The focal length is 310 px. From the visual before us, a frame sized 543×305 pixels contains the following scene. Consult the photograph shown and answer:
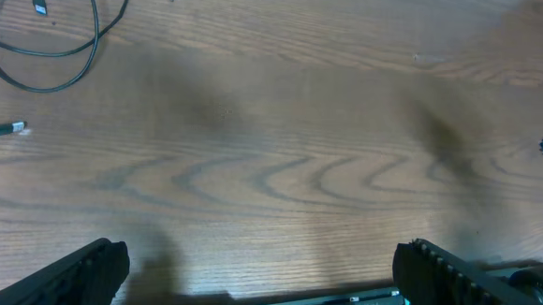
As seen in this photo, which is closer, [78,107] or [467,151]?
[78,107]

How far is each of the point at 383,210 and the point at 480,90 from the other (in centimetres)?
39.9

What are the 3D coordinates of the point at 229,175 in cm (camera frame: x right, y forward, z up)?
(-6.2, 45.2, -3.4)

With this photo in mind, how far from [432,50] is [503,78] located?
0.202 metres

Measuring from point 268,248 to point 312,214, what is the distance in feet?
0.285

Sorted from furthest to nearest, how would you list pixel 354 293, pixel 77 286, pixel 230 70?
pixel 230 70 → pixel 354 293 → pixel 77 286

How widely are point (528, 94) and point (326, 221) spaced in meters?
0.629

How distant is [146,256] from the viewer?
15.31 inches

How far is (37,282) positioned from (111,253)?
0.020 m

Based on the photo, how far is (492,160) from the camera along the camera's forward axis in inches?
24.73

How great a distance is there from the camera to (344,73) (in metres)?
0.575

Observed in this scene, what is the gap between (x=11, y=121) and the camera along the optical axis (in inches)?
15.10

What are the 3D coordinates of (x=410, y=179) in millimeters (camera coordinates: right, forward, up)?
(249, 552, -48)

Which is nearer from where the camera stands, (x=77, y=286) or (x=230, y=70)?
(x=77, y=286)

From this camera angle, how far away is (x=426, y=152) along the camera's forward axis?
58.0cm

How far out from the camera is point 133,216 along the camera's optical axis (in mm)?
397

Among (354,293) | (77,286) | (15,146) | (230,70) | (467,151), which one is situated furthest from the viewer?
(467,151)

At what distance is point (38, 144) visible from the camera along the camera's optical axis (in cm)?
38.5

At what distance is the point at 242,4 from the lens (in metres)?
0.549

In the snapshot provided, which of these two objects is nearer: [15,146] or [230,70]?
[15,146]

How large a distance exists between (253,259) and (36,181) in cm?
30.0

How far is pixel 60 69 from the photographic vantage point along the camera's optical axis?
419mm

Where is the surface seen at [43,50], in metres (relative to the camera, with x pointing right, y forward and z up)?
(-0.326, 0.419, 0.145)
